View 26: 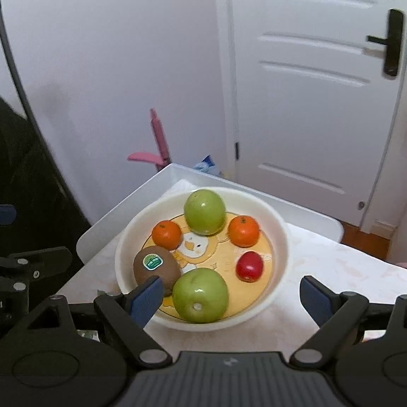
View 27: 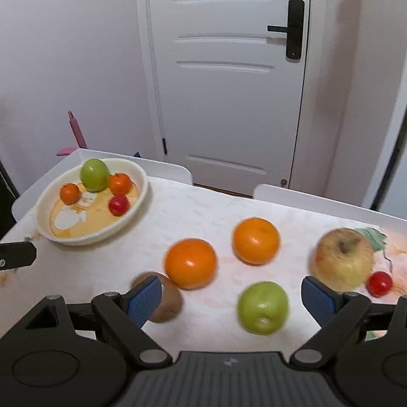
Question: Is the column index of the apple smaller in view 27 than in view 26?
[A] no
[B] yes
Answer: A

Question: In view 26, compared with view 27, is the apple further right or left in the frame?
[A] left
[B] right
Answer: A

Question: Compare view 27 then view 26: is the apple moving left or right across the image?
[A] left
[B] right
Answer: A

